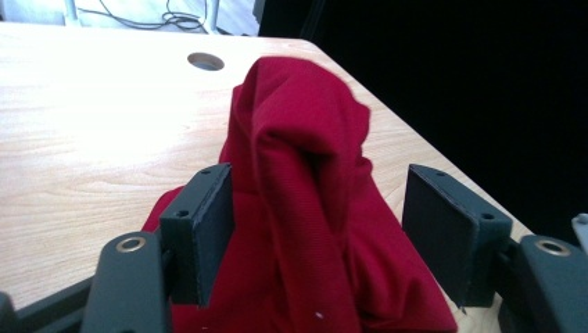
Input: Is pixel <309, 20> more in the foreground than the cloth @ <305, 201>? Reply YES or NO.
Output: NO.
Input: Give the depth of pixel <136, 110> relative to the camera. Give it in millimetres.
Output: 304 millimetres.
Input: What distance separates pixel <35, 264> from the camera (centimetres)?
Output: 18.1 centimetres.
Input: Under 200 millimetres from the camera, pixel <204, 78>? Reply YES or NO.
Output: NO.
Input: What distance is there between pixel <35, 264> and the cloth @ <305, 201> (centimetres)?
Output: 19.2 centimetres.
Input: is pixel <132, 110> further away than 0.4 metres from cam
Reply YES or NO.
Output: NO.
